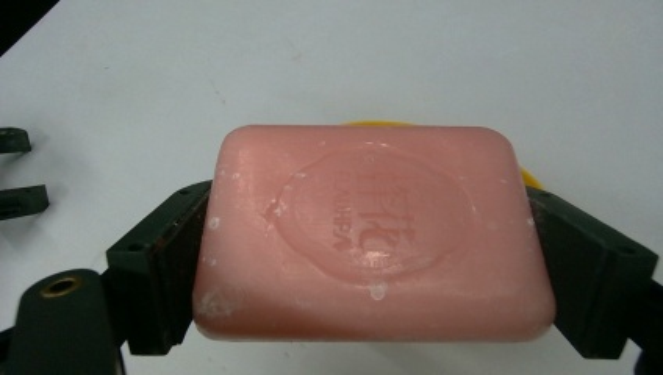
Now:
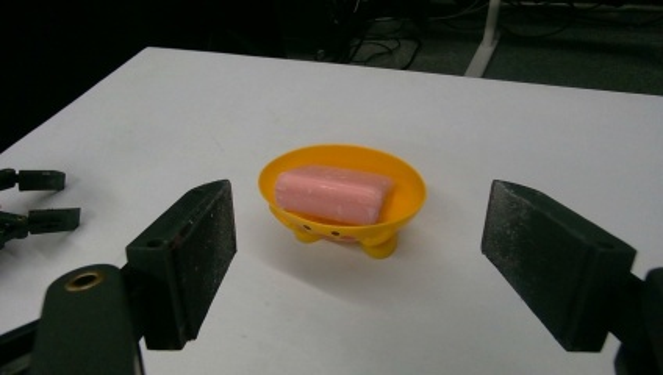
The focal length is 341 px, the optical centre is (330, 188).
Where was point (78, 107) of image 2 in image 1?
[43, 30]
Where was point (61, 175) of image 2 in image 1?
[23, 134]
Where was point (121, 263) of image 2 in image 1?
[100, 268]
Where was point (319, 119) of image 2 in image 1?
[357, 56]
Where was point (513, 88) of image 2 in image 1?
out of view
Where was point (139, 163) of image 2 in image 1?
[119, 116]
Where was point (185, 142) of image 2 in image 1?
[174, 88]
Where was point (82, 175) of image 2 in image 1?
[51, 132]
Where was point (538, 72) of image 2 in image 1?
out of view
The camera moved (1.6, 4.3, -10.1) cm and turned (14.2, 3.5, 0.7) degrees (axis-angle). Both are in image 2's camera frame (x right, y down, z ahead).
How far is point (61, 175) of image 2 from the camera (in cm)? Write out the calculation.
Same point in image 1: (23, 134)
Lens distortion: small
Without the rotation = (23, 134) rotated by (-14.2, -3.5, -0.7) degrees = (-15, 222)
Shift in x = -15 − 61 = -76 px
Pixels from centre = -15 − 330 = -345 px
Depth = (focal length × move right − pixels from centre × move ahead) / shift = (341 × 1.6 − (-345) × (-10.1)) / (-76) = (545.6 − 3484.5) / (-76) = -2938.9 / (-76) = 38.7 cm
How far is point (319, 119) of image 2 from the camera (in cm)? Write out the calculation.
Same point in image 1: (357, 56)
Lens distortion: small
Without the rotation = (357, 56) rotated by (-14.2, -3.5, -0.7) degrees = (334, 146)
Shift in y = 146 − 119 = 27 px
Pixels from centre = 146 − 188 = -42 px
Depth = (focal length × move down − pixels from centre × move ahead) / shift = (341 × 4.3 − (-42) × (-10.1)) / 27 = (1466.3 − 424.2) / 27 = 1042.1 / 27 = 38.6 cm
